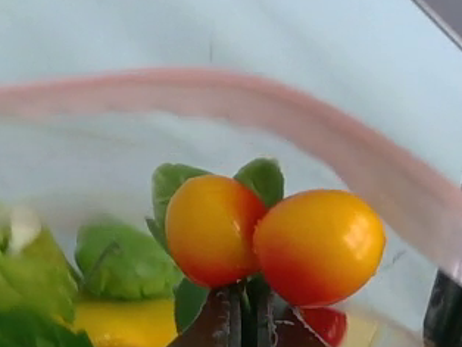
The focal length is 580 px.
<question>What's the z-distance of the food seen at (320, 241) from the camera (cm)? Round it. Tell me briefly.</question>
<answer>The food seen at (320, 241) sits 11 cm from the camera.</answer>
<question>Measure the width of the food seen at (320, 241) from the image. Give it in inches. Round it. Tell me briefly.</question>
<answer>For the food seen at (320, 241), the width is 1 in.</answer>
